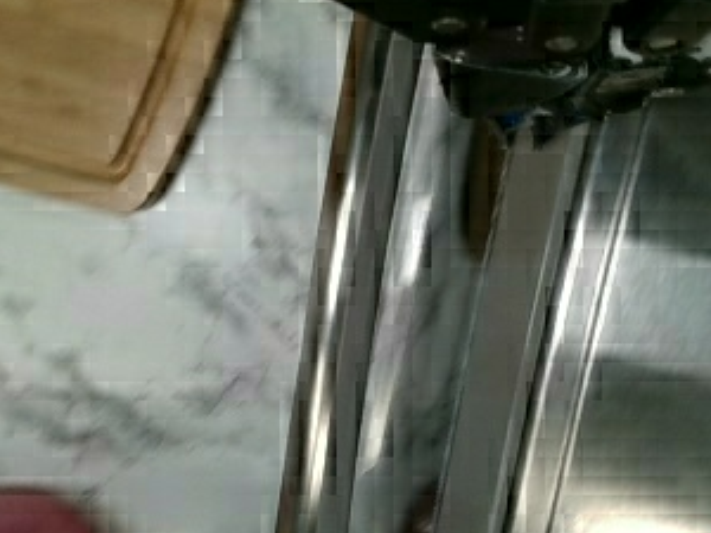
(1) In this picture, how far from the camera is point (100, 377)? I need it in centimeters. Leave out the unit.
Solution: 41.1
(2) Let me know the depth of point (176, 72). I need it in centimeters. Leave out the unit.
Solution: 36.7
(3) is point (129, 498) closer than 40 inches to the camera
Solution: yes
